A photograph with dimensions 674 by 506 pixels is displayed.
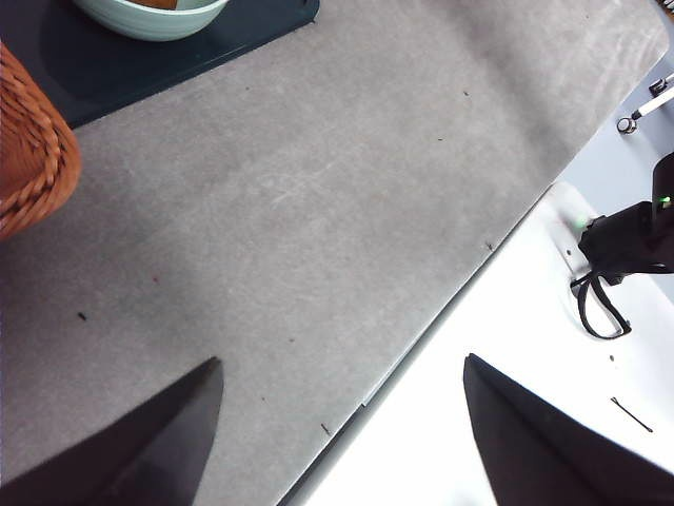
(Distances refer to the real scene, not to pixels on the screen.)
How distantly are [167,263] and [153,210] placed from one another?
3.5 centimetres

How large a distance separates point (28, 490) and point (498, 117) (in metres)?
0.498

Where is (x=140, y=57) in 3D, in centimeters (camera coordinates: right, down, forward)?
(-13.8, -13.2, 32.4)

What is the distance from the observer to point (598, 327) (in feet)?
1.501

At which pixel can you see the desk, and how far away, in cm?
[316, 211], 35.4 cm

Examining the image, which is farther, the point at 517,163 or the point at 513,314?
the point at 517,163

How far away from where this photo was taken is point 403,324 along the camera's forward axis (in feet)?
1.179

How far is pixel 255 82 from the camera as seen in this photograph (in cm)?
36.5

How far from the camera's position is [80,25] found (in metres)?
0.311

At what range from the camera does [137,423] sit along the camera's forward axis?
0.088 meters

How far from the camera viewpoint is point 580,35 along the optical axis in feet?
2.044

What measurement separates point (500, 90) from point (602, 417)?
13.15 inches

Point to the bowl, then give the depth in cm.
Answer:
(154, 16), 27.9 cm

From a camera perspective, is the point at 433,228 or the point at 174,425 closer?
the point at 174,425

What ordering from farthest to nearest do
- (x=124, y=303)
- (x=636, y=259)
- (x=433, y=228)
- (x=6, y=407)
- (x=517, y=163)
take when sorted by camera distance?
(x=517, y=163) > (x=636, y=259) > (x=433, y=228) > (x=124, y=303) > (x=6, y=407)

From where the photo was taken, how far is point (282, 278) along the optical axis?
1.068 ft

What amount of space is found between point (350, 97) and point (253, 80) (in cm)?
8.5

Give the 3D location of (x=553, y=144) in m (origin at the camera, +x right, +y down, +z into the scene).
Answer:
(0.225, -0.118, 0.520)

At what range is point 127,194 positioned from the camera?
29.5 centimetres
